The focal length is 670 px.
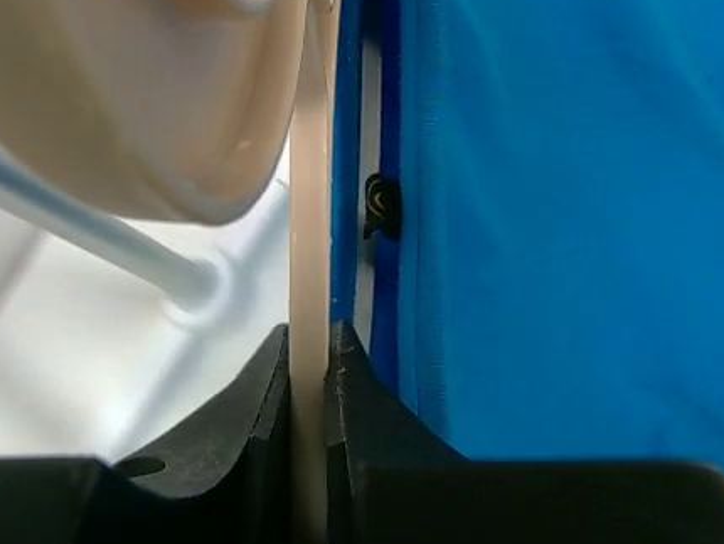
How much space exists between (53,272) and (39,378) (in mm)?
86

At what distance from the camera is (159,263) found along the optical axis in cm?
38.2

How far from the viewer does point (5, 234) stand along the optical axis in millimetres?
532

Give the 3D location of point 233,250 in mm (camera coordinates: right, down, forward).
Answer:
(-85, -15, 436)

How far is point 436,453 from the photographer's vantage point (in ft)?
0.258

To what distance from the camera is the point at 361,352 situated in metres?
0.119

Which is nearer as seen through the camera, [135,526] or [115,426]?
[135,526]

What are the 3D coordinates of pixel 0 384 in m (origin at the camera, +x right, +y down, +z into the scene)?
(-0.275, 0.086, 0.497)

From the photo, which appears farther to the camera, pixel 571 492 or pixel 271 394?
pixel 271 394

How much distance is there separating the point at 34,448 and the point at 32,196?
0.245 m

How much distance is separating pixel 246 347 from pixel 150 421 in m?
0.080

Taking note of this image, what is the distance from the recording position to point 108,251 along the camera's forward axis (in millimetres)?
350

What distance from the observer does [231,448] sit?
0.079m

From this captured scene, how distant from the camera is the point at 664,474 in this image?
0.034 m

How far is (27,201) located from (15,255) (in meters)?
0.288

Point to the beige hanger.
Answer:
(186,95)

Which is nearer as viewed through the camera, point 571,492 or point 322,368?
point 571,492

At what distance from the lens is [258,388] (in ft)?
0.333
